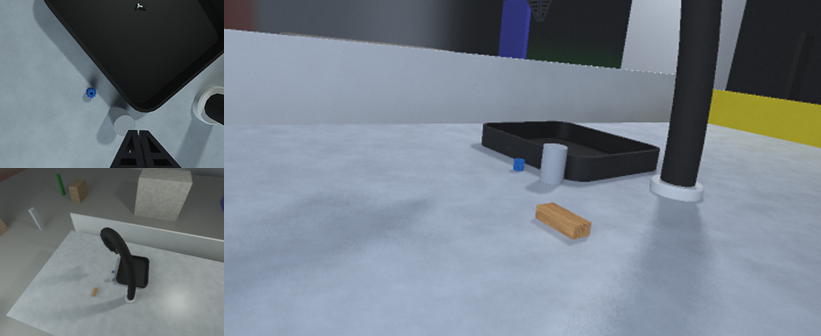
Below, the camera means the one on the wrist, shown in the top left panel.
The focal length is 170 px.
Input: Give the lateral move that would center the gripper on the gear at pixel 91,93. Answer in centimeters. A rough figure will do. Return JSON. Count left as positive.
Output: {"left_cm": 5}
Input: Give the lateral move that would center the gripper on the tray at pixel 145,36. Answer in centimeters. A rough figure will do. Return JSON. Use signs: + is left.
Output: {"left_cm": -6}
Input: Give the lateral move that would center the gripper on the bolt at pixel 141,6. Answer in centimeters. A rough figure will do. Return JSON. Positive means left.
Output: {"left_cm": -5}
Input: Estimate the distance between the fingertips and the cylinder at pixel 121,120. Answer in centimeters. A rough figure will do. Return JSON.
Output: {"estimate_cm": 22}
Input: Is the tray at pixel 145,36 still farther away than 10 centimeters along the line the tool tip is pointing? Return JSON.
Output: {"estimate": true}
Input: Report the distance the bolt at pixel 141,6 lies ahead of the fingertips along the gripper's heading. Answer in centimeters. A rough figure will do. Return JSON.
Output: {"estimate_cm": 30}
